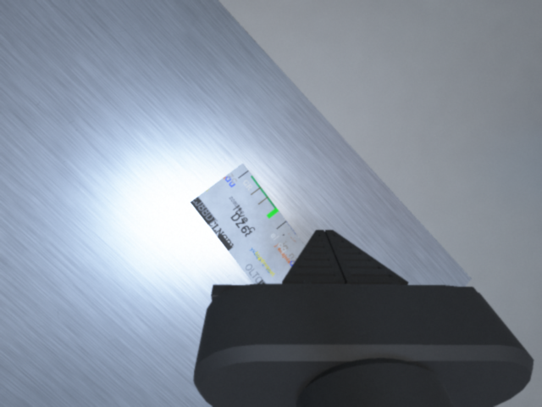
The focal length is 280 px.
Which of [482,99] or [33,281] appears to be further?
[482,99]

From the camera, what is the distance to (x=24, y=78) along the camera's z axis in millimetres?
465

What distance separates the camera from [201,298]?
1.643ft

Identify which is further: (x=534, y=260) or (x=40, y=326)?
(x=534, y=260)

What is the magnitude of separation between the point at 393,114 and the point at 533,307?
1283 millimetres

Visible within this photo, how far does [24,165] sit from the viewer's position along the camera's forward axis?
459mm

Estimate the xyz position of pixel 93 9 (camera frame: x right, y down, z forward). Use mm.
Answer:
(-313, -341, 488)

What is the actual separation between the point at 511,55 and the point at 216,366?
2150mm

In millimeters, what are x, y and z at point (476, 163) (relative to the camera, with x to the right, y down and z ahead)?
(1081, -212, 1457)

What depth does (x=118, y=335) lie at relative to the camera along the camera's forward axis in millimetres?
474

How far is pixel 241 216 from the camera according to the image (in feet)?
1.429

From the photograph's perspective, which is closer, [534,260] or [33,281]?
[33,281]

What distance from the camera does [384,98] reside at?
1.377 m

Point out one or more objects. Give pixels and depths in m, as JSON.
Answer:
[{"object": "box", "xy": [250, 226], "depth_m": 0.437}]

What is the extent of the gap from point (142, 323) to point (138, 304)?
3.3 centimetres

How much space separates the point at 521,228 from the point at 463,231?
36.1cm

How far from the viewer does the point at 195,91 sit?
20.22 inches

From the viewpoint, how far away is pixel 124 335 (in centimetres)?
47.6
